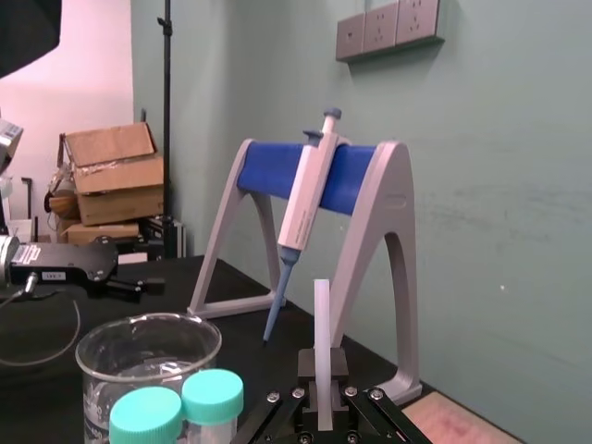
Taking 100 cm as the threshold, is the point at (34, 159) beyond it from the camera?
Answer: yes
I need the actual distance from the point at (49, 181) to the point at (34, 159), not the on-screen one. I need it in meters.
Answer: ~0.150 m
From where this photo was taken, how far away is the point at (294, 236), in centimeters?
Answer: Maybe 35.7 cm.
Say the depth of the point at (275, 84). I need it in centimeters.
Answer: I'd estimate 111.2 cm.
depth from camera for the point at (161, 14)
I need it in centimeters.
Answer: 190.8 cm from the camera.
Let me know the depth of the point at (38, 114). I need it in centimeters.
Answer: Roughly 214.9 cm.
